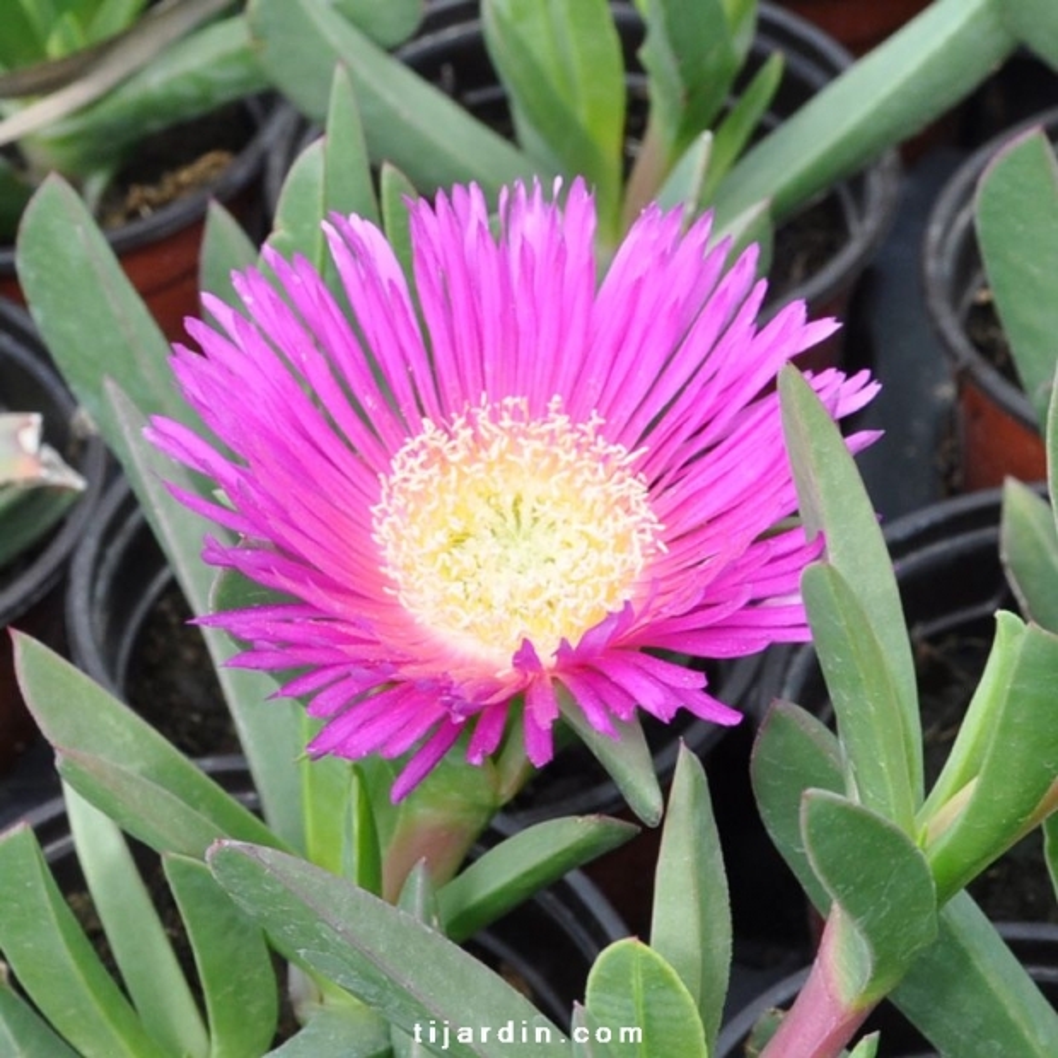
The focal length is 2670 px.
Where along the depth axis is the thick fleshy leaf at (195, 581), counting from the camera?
About 34.1 cm.
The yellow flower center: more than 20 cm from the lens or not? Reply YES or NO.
YES.
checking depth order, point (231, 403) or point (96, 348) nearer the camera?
Point (231, 403).
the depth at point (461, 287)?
About 32.3 cm.
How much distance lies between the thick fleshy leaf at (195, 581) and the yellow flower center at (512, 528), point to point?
About 4.3 cm.
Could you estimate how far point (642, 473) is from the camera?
About 33.6 cm.
